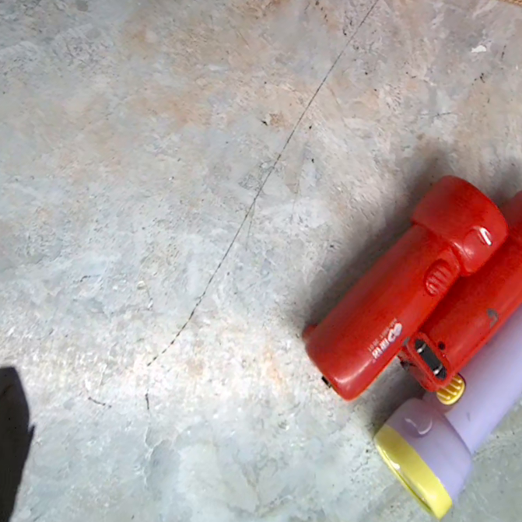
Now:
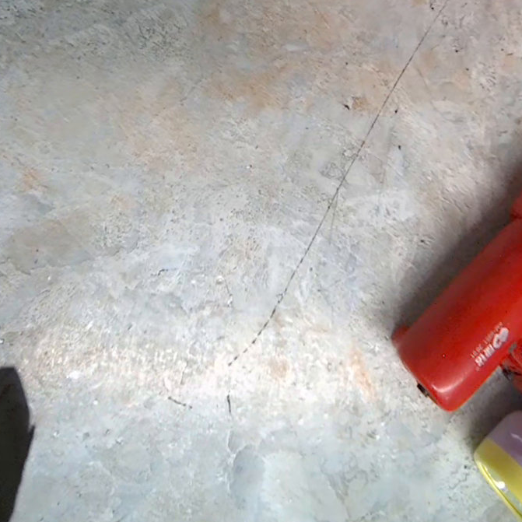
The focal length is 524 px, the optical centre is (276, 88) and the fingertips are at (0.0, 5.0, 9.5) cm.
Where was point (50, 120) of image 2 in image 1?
out of view
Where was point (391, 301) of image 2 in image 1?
[302, 301]
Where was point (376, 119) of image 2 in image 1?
[292, 134]
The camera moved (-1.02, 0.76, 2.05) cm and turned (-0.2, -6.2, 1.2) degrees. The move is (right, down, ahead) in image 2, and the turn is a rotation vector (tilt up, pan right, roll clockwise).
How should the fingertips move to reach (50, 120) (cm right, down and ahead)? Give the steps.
Match in image 1: out of view, so can't triangulate
Estimated depth ≈ 22.4 cm
Right of the camera = (x − centre x) × depth ÷ focal length = (50 − 276) × 22.4 ÷ 524 = -9.7 cm
Down from the camera = (y − centre y) × depth ÷ focal length = (120 − 88) × 22.4 ÷ 524 = 1.4 cm
Offset = (right, down, depth) − fingertips = (-9.7, 1.4, 22.4) − (0.0, 5.0, 9.5) = (-9.7, -3.6, 12.9) cm
If I closed now, would that point be between the fingertips? no
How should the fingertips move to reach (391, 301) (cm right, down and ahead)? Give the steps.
Match in image 1: (302, 301)
Lens distortion: small
With the camera's turn undone = (302, 301) rotated by (0.2, 6.2, -1.2) degrees = (364, 300)
Shift in x = 364 − 391 = -27 px
Pixels from centre = 364 − 276 = 88 px
Depth = (focal length × move right − pixels from centre × move ahead) ÷ shift = (524 × (-1.02) − 88 × 2.05) ÷ (-27) = (-534.48 − 180.4) ÷ (-27) = -714.88 ÷ (-27) = 26.5 cm
Right of the camera ≈ 5.8 cm
Down from the camera ≈ 10.0 cm
Offset = (right, down, depth) − fingertips = (5.8, 10.0, 26.5) − (0.0, 5.0, 9.5) = (5.8, 5.0, 17.0) cm
If I closed now, would that point be between the fingertips? no
